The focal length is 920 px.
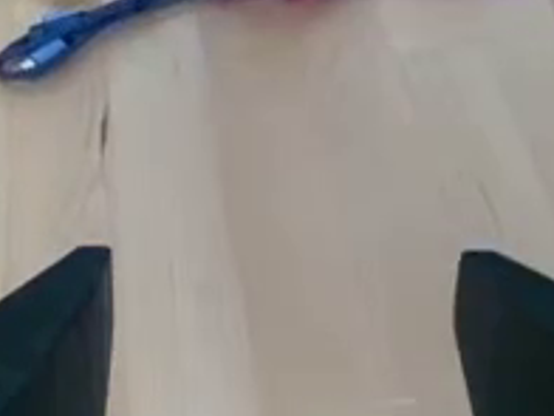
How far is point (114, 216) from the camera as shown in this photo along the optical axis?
387mm

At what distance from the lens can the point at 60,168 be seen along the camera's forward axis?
40.0 cm

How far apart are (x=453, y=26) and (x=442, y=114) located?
0.062m

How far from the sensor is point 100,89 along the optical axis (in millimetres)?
429

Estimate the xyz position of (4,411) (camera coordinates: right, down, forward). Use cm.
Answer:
(-2.0, 1.4, 6.6)

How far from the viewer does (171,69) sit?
0.440m

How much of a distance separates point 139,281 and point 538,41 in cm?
24.5

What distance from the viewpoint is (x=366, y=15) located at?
1.559ft

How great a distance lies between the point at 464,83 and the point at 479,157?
0.150 feet

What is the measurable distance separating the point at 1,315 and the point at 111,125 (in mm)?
341

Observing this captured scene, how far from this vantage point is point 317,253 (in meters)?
0.387

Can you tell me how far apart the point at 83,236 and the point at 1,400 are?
1.047ft

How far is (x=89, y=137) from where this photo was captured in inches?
16.23

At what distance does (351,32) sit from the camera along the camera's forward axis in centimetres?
46.7

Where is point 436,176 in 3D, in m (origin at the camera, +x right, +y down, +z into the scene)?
(0.070, -0.015, 0.416)

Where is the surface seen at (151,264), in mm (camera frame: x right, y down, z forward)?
(-52, 23, 376)

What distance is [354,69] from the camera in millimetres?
451

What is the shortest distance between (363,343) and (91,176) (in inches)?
5.37
